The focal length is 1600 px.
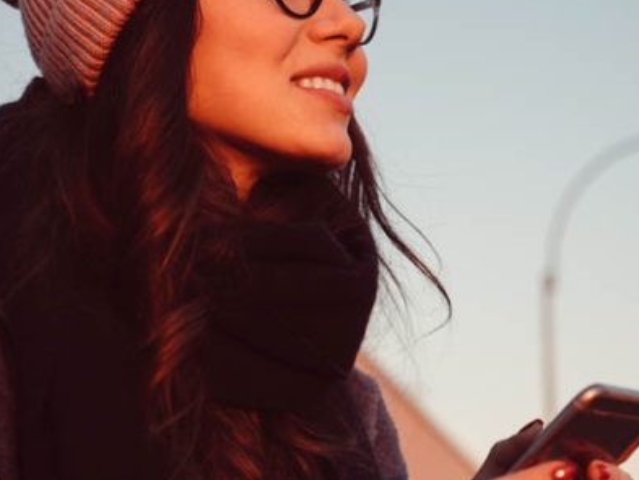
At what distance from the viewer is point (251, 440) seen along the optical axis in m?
2.04

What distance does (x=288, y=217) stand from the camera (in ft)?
7.64

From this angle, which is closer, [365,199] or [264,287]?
[264,287]

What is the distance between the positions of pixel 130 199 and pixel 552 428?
727mm

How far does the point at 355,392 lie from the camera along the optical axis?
2.51 meters

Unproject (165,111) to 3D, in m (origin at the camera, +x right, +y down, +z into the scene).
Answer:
(-0.20, -0.17, 2.13)

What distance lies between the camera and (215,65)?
2215 mm

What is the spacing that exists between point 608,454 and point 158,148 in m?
0.76

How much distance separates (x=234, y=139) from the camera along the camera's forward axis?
224 centimetres

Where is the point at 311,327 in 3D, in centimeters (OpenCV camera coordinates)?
(-1, 11, 205)

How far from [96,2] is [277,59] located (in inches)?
10.2

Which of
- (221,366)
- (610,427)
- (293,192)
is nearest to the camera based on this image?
(610,427)

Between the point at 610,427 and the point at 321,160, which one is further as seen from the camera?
the point at 321,160

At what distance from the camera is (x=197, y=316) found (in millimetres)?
1986

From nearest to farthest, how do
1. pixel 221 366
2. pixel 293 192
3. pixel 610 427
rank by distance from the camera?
pixel 610 427
pixel 221 366
pixel 293 192

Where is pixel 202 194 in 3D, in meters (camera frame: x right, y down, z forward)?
(-0.15, -0.06, 2.11)

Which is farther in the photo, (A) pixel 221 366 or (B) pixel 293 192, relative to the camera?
(B) pixel 293 192

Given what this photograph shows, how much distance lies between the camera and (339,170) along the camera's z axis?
2571 mm

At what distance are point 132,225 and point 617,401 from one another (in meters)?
0.74

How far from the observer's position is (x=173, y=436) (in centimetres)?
191

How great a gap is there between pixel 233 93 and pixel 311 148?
0.13 meters

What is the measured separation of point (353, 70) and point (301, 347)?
492mm

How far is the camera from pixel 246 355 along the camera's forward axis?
6.65 ft
